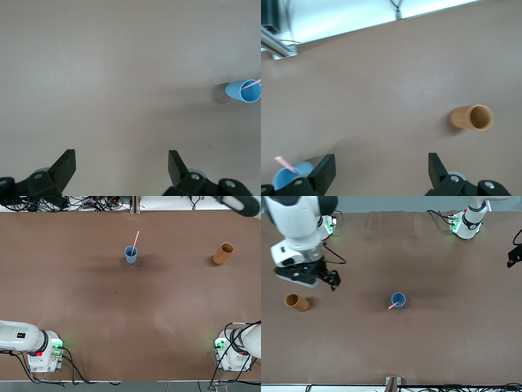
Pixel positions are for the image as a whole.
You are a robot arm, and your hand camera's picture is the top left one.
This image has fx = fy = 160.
Estimate the camera's range to the surface at (73, 43). -> 59.3 cm
Estimate the camera's range to the cup @ (244, 91). -> 60.0 cm
Estimate the camera's range to the surface at (81, 163). -> 65.1 cm
Estimate the camera's range to the surface at (166, 79). -> 61.8 cm
Estimate the camera's range to the surface at (58, 13). -> 58.0 cm
Estimate the camera's range to the surface at (212, 16). -> 59.2 cm
